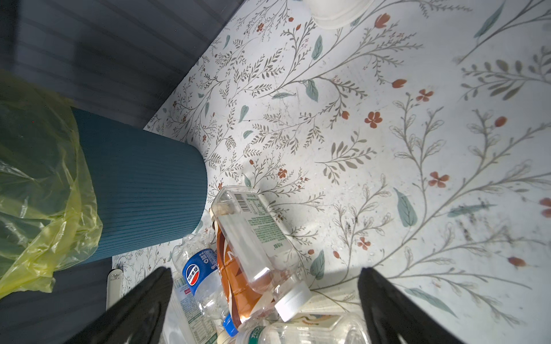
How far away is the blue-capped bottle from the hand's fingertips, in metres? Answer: 0.249 meters
